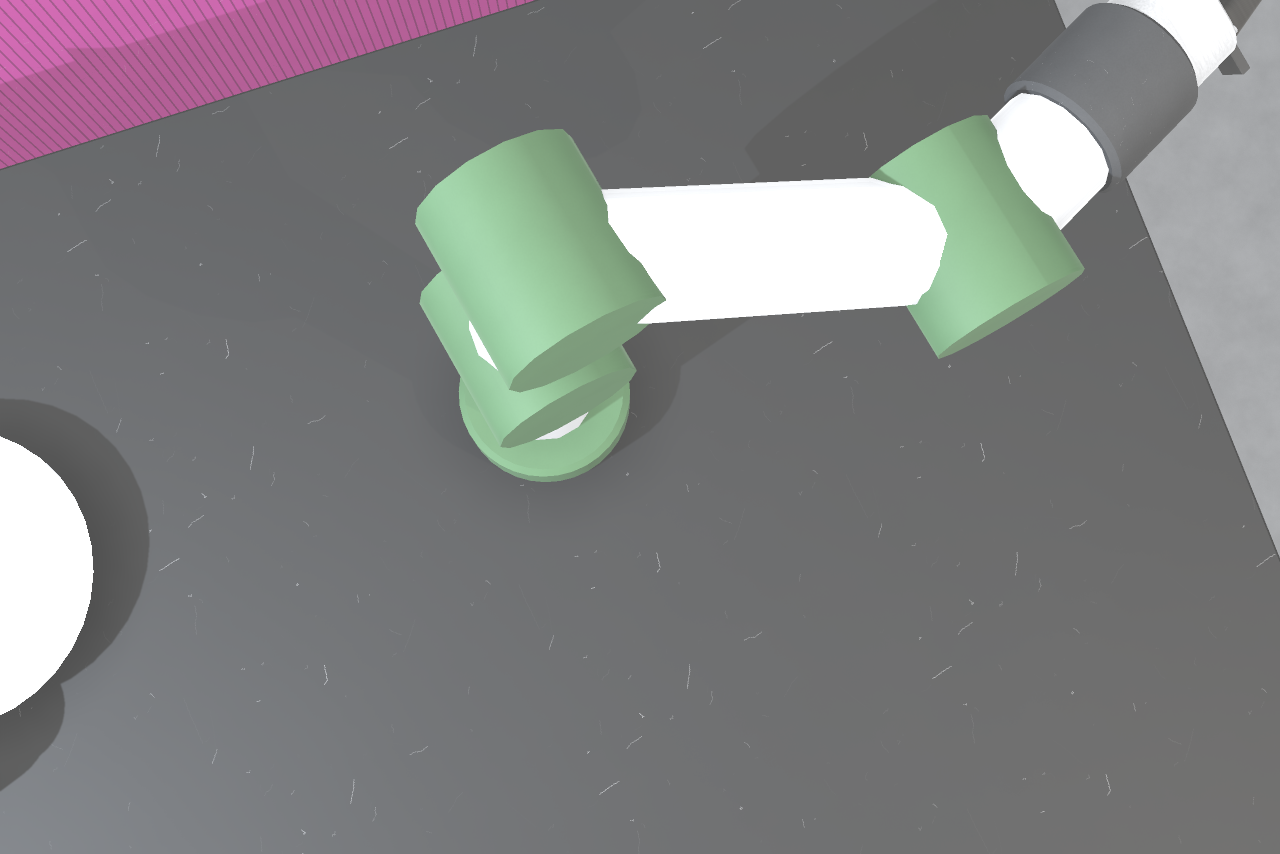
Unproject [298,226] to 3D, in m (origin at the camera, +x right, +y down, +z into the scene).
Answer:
(-0.224, -0.131, 1.022)

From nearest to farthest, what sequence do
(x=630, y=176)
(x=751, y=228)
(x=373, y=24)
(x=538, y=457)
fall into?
(x=751, y=228)
(x=538, y=457)
(x=630, y=176)
(x=373, y=24)

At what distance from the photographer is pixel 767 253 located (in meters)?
0.70

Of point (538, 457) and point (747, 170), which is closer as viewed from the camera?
point (538, 457)

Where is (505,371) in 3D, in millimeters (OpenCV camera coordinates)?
(-59, -24, 685)

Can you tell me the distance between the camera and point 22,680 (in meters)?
0.95

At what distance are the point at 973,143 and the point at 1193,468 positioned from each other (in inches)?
14.50

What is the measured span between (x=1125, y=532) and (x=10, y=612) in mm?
704

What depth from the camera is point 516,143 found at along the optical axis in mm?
674

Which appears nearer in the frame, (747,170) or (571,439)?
(571,439)

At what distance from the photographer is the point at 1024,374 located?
1008 mm

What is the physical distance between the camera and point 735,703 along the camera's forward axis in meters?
0.97

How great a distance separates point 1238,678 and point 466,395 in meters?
0.51

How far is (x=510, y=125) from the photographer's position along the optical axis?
3.392 feet

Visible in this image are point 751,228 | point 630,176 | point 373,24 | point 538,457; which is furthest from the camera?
point 373,24

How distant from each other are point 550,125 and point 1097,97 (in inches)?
16.01

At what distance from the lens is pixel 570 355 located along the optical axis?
697 mm

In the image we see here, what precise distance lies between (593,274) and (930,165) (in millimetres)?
176

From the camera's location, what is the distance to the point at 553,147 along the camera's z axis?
682mm

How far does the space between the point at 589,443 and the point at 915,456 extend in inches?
8.29

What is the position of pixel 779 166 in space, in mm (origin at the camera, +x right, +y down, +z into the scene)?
(92, -172, 1030)

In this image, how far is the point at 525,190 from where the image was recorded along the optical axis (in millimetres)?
668

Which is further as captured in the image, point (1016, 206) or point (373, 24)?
point (373, 24)
